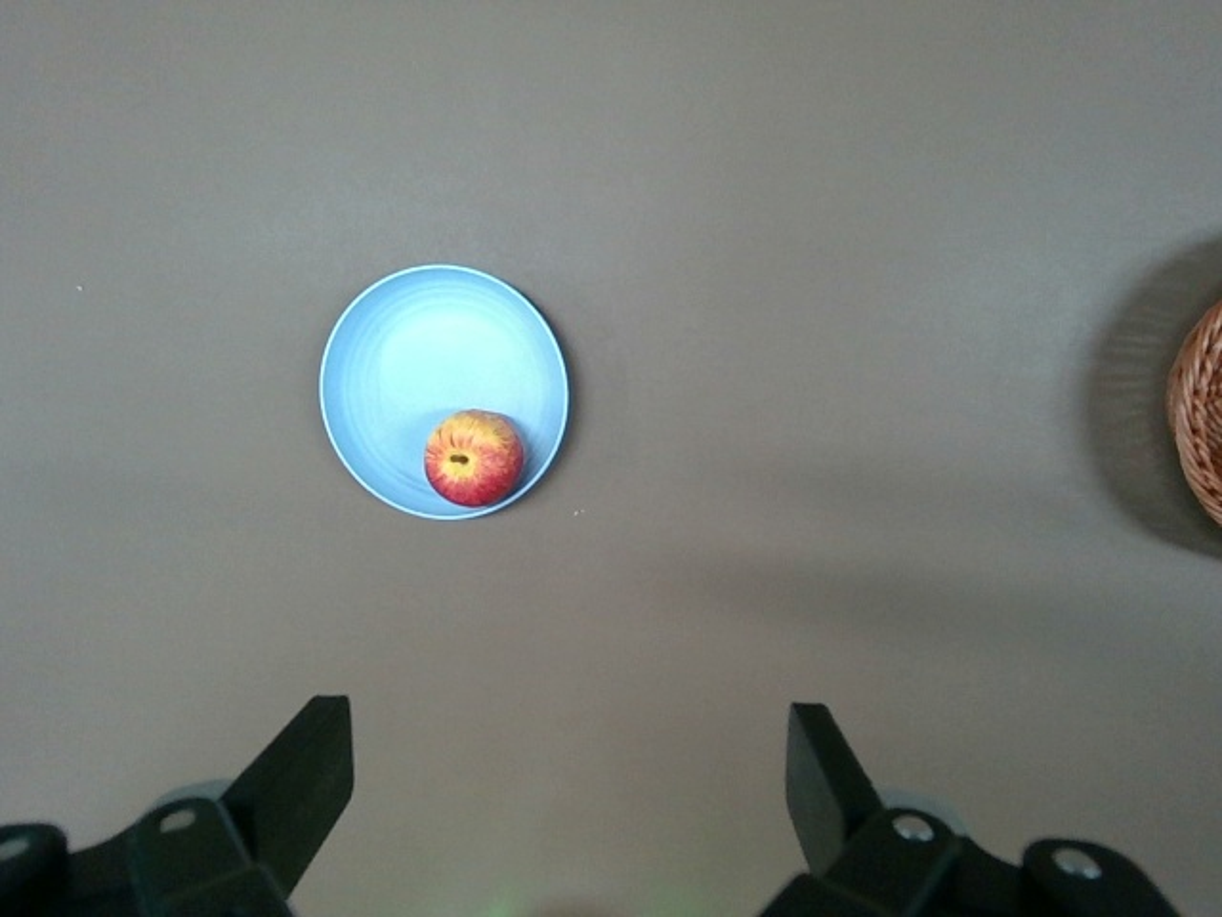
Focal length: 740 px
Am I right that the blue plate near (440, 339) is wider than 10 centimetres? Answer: Yes.
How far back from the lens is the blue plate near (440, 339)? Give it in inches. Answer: 23.3
